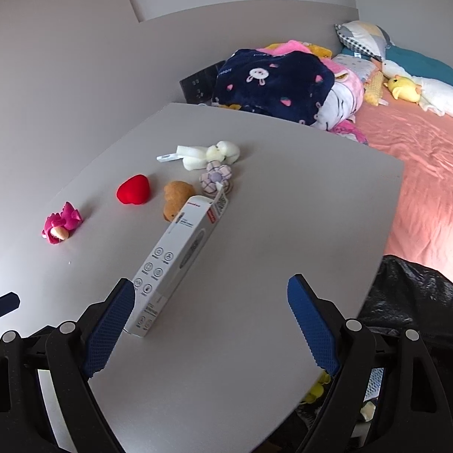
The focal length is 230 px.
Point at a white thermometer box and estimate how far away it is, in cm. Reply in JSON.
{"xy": [172, 256], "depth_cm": 19.2}
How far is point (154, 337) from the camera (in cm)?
17.6
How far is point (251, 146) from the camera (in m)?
0.300
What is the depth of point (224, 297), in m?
0.186
